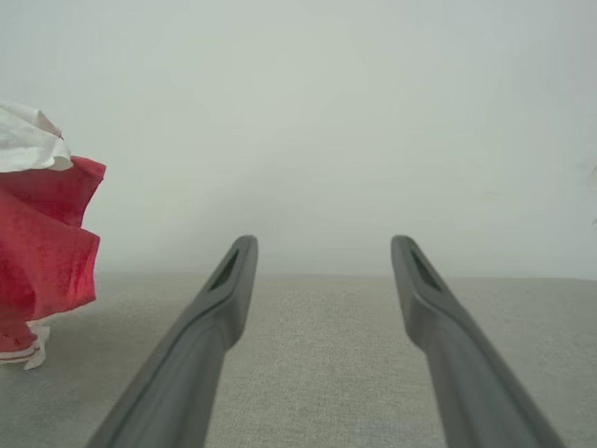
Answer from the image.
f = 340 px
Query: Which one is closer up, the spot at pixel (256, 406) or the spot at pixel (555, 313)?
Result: spot at pixel (256, 406)
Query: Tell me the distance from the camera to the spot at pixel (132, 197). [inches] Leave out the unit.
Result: 28.6
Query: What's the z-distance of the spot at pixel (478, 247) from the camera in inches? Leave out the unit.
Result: 23.5
